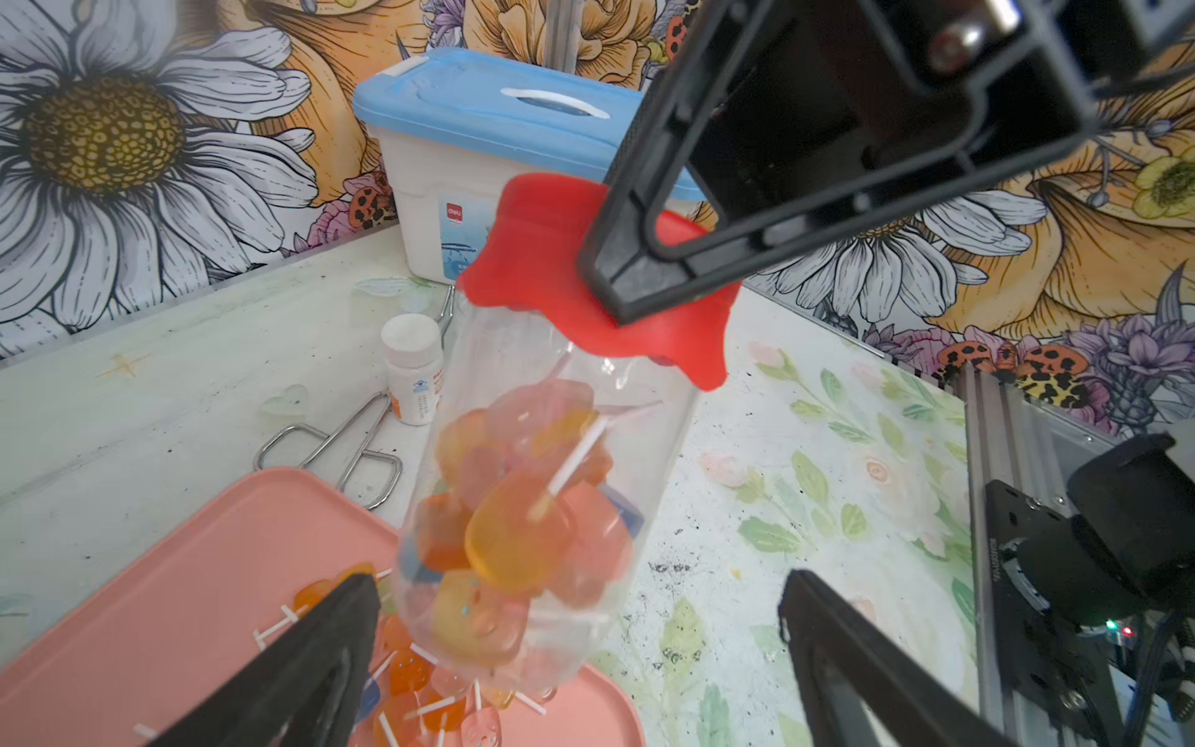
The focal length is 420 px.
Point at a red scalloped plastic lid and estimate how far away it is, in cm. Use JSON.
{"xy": [524, 273], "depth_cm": 8.7}
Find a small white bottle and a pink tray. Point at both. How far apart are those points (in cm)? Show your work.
Small white bottle: at (408, 333), depth: about 31.7 cm
Pink tray: at (155, 642), depth: about 23.2 cm
Gap in the image plane: about 19.6 cm
Depth gap = 31.7 - 23.2 = 8.5 cm
Total distance = sqrt(gap in the image plane^2 + depth gap^2) = sqrt(19.6^2 + 8.5^2) = 21.4 cm
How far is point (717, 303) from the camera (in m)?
0.091
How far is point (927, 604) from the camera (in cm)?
32.9
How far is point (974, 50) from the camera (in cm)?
6.3
